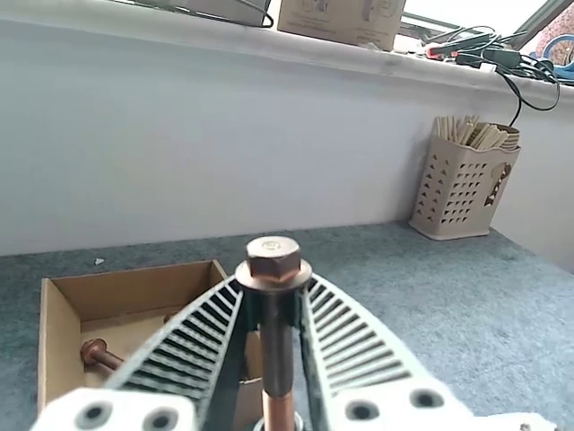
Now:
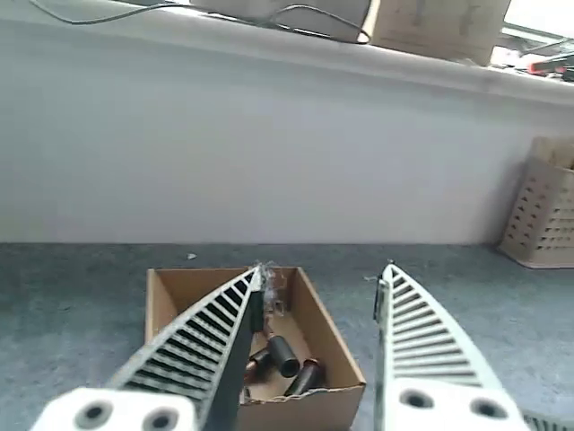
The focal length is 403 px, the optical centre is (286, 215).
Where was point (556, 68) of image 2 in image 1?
[451, 53]
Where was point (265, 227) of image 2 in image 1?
[181, 220]
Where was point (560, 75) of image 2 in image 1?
[454, 59]
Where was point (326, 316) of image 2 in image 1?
hidden
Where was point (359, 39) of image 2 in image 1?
[264, 22]
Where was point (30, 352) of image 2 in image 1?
out of view
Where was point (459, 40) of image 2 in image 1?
[362, 25]
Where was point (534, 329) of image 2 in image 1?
[442, 296]
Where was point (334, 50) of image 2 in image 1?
[239, 34]
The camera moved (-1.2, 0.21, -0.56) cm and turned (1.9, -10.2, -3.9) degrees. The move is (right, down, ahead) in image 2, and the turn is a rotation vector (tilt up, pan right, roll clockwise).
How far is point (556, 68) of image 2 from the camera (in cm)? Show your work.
Match in image 1: (451, 53)
Lens distortion: small
With the camera's turn undone = (451, 53) rotated by (-1.9, 10.2, 3.9) degrees = (551, 68)
Parallax in x = 551 - 556 = -5 px, too small to triangulate
Depth by eye ≈ 62.3 cm
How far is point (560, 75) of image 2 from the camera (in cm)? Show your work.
Match in image 1: (454, 59)
Lens distortion: small
With the camera's turn undone = (454, 59) rotated by (-1.9, 10.2, 3.9) degrees = (554, 75)
Parallax in x = 554 - 560 = -6 px, too small to triangulate
Depth by eye ≈ 62.2 cm
